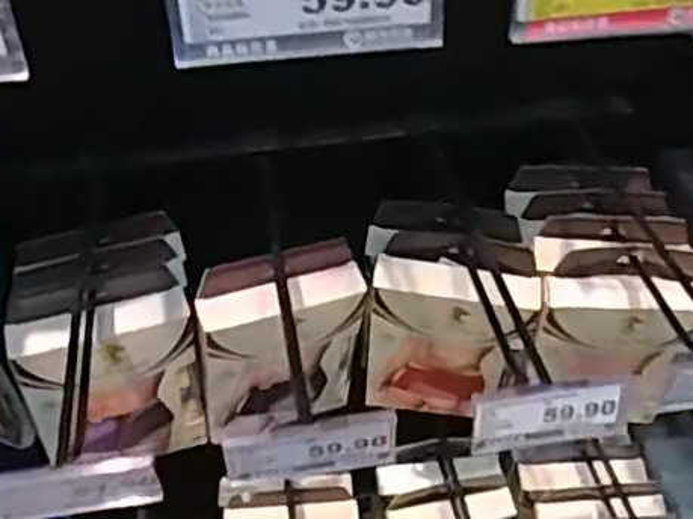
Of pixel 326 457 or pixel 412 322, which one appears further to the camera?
pixel 412 322

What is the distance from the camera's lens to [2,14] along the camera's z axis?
30.4 cm

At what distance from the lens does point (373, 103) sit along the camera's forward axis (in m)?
0.780

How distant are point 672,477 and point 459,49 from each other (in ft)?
1.590

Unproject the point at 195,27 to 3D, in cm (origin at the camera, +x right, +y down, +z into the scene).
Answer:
(-5.5, -8.4, 32.0)

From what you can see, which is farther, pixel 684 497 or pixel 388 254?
pixel 684 497

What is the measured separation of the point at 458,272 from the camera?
67.4 centimetres

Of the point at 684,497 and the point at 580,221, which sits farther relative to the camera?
the point at 684,497

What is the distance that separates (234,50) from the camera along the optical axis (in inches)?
12.89

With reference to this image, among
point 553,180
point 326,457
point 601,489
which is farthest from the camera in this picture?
point 601,489

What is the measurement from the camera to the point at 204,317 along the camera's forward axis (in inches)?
25.76

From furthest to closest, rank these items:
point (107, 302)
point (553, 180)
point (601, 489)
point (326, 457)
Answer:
point (601, 489) → point (553, 180) → point (107, 302) → point (326, 457)

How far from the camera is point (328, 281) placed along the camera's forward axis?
680 mm

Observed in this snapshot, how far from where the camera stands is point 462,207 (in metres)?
0.709

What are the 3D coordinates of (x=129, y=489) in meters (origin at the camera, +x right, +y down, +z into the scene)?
(-0.124, 0.131, 0.502)

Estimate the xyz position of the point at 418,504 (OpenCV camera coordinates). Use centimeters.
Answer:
(7.1, 24.0, 85.5)

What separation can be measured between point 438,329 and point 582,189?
0.572 ft

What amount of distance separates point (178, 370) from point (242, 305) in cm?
8.6

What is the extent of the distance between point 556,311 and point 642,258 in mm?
77

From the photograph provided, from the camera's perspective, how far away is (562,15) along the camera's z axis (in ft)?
1.114

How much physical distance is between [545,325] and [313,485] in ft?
1.031

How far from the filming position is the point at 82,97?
712 millimetres

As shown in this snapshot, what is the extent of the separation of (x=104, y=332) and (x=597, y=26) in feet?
1.431
